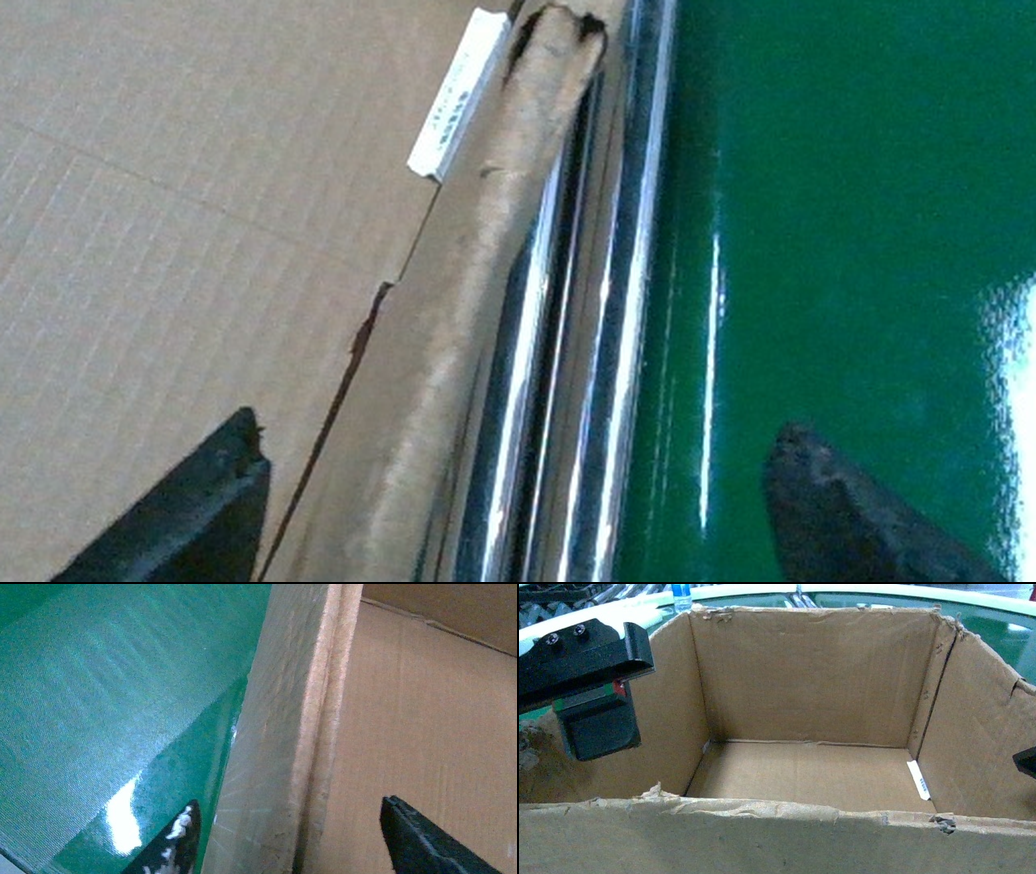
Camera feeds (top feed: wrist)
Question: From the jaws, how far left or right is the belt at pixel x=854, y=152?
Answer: Right 159mm

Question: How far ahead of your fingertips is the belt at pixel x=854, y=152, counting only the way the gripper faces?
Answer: 236mm

